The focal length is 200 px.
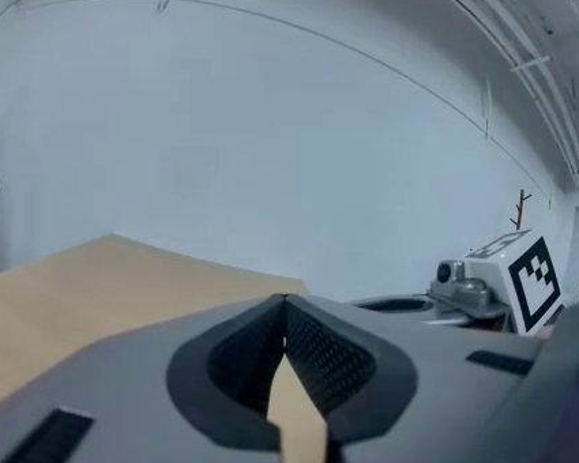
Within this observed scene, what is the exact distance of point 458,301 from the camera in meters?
0.149

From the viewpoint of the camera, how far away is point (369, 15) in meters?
0.828

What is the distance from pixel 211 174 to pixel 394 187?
0.972 metres

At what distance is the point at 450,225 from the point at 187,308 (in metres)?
1.577

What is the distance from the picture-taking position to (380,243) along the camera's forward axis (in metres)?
1.127

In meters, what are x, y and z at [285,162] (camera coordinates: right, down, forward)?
(-0.018, -0.321, 0.923)

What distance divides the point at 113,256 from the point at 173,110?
68.5cm

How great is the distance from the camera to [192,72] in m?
0.735

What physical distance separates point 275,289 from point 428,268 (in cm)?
105.9

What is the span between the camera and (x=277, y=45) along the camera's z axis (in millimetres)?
782

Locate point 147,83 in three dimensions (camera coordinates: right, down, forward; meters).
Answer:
(-0.688, -0.685, 0.698)

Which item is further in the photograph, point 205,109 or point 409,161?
point 409,161

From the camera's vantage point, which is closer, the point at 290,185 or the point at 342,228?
the point at 290,185

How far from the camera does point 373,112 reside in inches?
37.93

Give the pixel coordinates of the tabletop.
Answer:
[49, 308]

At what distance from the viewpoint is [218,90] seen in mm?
783

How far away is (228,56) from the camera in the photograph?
0.750 m

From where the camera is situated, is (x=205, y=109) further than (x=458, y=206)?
No
